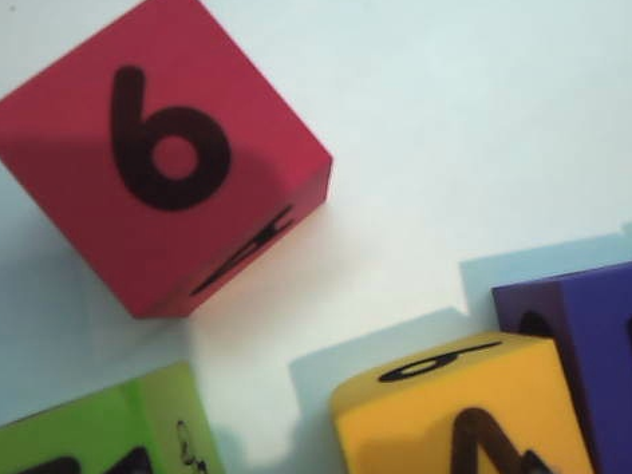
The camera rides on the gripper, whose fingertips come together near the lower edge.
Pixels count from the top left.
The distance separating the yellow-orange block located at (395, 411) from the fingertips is 0.028 m.
